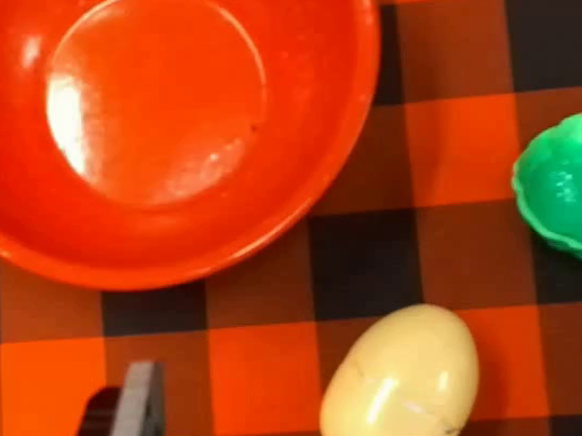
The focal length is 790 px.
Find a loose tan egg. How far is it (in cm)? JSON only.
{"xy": [398, 396], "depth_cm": 24.9}
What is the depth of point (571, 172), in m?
0.249
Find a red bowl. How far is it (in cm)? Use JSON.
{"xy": [141, 97], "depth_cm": 30.8}
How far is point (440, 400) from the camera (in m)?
0.248
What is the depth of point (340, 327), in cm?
29.4
